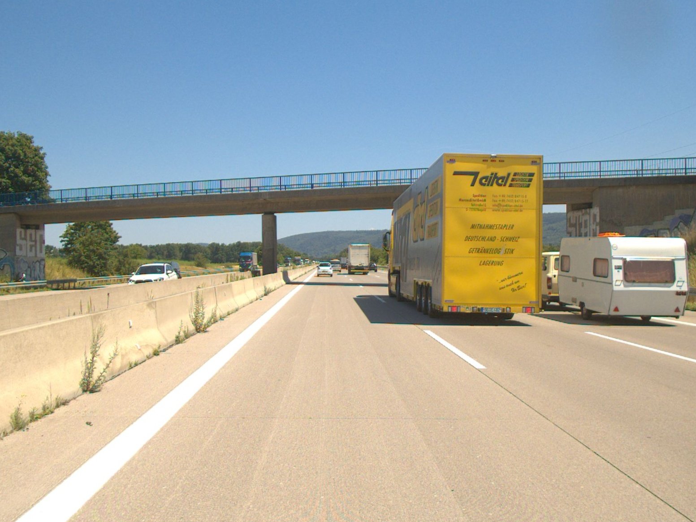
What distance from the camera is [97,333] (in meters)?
8.96

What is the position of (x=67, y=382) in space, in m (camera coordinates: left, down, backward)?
(3.10, 1.28, -7.97)

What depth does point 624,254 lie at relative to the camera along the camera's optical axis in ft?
59.0

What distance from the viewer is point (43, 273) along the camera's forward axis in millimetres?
64343

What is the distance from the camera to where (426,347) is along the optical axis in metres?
13.0

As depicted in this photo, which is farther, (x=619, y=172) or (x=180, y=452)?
(x=619, y=172)

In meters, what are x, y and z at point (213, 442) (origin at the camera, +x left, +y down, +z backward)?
(1.15, 1.48, -6.23)

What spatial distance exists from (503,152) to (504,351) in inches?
240

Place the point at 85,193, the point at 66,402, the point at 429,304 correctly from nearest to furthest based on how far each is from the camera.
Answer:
the point at 66,402, the point at 429,304, the point at 85,193

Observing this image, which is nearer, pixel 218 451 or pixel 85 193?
pixel 218 451

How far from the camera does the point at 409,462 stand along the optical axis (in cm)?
561

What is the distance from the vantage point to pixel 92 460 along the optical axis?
17.9 feet

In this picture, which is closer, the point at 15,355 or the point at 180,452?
the point at 180,452

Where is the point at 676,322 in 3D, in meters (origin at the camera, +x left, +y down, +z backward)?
(-8.74, 1.55, -19.28)

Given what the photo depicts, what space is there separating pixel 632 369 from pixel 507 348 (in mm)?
2826

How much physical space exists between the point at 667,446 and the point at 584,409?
165 cm

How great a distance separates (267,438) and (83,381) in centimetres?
313

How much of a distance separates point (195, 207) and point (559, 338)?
43367 mm

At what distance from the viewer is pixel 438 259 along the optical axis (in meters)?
19.0

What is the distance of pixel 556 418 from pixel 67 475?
4.52 metres

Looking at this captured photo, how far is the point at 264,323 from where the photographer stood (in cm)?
1794

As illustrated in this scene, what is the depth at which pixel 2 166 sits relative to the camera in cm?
6822

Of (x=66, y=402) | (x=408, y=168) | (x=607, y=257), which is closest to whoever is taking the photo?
(x=66, y=402)
